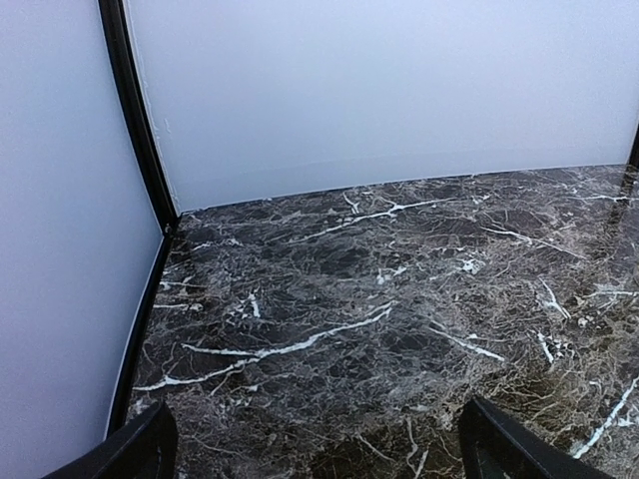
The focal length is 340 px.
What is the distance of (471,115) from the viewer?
1.860 feet

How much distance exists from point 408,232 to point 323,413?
0.938 feet

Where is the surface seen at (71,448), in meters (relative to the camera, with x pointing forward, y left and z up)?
(0.217, 0.217, -0.188)

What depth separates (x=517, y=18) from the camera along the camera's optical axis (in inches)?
18.17

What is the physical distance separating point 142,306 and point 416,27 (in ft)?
1.96

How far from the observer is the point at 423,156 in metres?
0.60

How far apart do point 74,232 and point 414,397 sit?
37.9 centimetres

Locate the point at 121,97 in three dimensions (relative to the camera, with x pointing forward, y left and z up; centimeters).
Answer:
(44.9, 29.8, 22.5)

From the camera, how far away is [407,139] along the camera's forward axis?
583 millimetres

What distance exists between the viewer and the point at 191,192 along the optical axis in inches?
23.25

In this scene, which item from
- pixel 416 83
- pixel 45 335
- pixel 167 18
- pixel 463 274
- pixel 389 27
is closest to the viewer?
pixel 45 335

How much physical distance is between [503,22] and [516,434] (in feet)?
2.20

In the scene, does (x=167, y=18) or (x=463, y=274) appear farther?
(x=167, y=18)

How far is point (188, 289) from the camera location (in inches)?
16.10

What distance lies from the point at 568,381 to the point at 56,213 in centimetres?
53.4

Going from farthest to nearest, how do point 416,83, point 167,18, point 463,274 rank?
point 416,83, point 167,18, point 463,274

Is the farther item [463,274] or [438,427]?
[463,274]

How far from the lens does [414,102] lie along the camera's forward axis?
1.789ft

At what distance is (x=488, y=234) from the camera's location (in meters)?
0.45

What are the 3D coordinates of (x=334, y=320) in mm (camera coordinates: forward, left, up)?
(352, -25, -84)

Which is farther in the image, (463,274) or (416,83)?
(416,83)

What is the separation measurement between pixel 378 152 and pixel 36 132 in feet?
1.72

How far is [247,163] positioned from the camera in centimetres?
57.5
